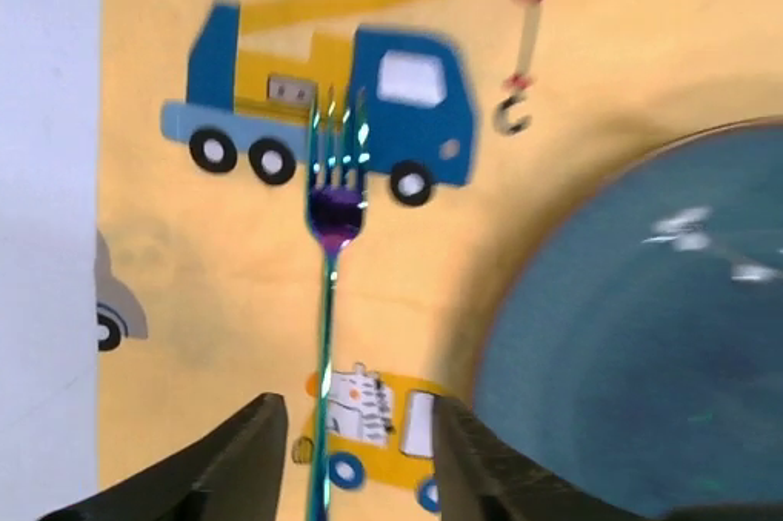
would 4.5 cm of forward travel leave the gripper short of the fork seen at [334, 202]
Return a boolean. true
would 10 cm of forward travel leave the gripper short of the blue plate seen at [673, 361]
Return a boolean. false
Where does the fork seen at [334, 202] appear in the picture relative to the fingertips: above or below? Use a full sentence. The fork seen at [334, 202] appears above the fingertips in the picture.
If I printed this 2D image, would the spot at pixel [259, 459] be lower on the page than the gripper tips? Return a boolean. True.
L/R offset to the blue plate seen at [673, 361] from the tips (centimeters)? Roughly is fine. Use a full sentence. With respect to the gripper tips, the lateral displacement of the blue plate seen at [673, 361] is 13 cm to the right.
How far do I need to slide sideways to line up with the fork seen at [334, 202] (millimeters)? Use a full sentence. Lining my fingers up with the fork seen at [334, 202] takes a sideways move of 11 mm to the left.
